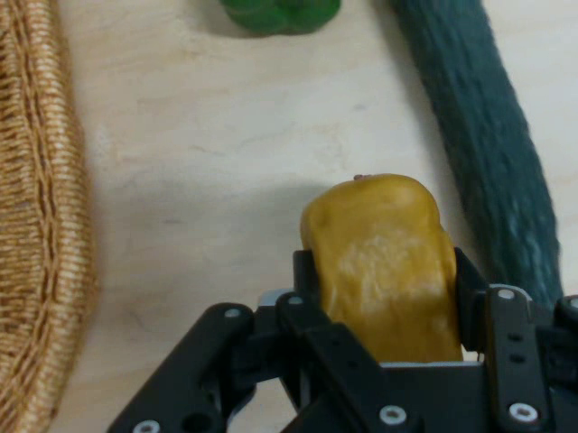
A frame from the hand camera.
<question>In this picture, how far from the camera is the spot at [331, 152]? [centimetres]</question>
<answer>26.8 cm</answer>
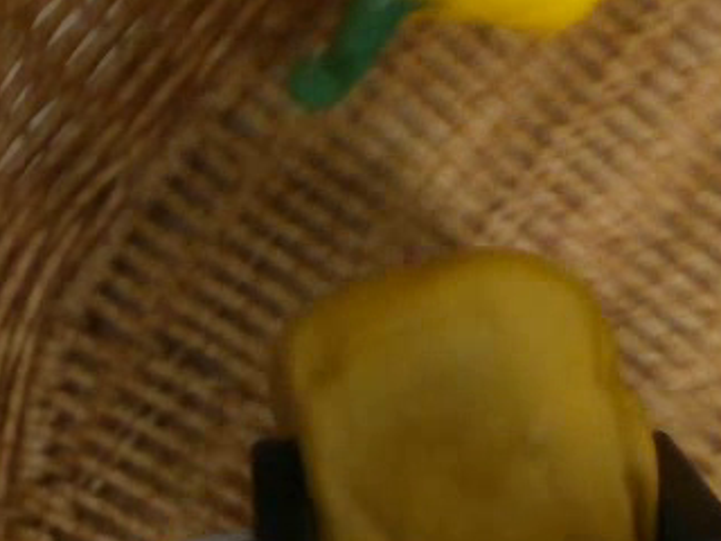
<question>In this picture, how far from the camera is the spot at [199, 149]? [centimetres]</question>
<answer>25.3 cm</answer>
